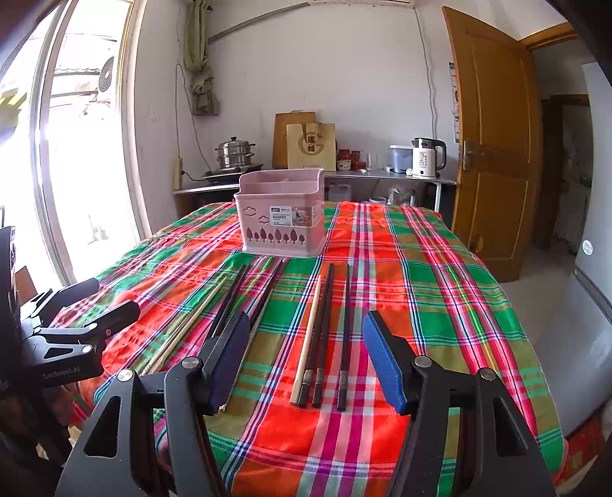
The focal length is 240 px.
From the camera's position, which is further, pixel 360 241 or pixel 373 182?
pixel 373 182

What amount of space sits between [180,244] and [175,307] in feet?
0.776

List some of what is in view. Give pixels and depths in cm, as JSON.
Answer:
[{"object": "pink basket", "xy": [283, 226], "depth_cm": 38.9}]

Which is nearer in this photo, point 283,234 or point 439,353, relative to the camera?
point 439,353

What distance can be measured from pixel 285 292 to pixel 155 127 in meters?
1.574

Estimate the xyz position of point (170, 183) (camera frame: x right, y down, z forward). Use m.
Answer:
(-0.944, -0.516, 1.414)

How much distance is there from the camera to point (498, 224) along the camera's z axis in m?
1.186

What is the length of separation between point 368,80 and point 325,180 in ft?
2.811

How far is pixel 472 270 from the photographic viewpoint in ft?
1.026

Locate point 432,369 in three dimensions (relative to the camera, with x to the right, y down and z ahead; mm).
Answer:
(45, 40, 67)

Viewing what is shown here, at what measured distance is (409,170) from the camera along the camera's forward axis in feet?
4.106

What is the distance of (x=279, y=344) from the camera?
231 mm

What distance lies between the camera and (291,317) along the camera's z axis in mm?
268

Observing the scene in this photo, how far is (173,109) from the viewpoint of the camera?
4.097ft

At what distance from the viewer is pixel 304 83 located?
1.417 m

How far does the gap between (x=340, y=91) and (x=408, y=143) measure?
2.049 ft

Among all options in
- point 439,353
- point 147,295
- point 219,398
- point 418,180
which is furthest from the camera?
point 418,180

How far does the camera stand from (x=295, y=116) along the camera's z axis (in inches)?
59.75
